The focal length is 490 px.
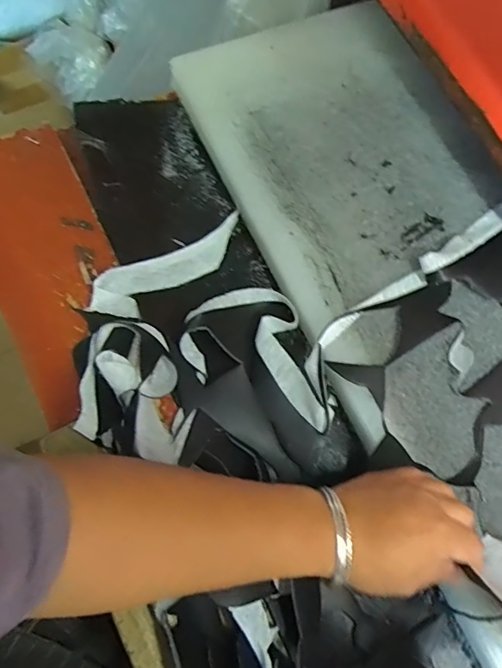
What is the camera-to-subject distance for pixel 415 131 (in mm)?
505

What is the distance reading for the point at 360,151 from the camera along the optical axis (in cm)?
49.6

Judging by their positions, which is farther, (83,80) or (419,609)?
(83,80)

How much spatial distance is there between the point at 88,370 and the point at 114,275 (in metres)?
0.097

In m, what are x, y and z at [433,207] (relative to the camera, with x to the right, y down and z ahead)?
(0.186, -0.129, 0.485)

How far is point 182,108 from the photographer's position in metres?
0.539

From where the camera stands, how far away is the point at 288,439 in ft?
1.461

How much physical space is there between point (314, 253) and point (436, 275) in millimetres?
117

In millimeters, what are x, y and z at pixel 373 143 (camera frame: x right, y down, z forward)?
(128, -200, 501)

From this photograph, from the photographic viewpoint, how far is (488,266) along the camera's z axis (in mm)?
461

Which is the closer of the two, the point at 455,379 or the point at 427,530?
the point at 427,530

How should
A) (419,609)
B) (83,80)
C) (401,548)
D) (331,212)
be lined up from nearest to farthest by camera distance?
(401,548) < (419,609) < (331,212) < (83,80)

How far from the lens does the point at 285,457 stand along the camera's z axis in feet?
1.451

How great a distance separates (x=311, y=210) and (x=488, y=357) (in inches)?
8.65

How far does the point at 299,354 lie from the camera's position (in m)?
0.475

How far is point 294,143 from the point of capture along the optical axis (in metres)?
0.498

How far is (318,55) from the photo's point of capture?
52.7 cm

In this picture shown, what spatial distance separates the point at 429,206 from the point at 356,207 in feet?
0.251

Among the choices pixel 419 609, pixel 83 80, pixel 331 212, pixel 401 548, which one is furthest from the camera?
pixel 83 80

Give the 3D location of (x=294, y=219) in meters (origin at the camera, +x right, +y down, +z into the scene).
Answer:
(0.043, -0.112, 0.470)

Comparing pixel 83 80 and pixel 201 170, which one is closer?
pixel 201 170

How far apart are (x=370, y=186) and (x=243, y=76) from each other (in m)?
0.178

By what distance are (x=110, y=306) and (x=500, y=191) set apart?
1.331ft
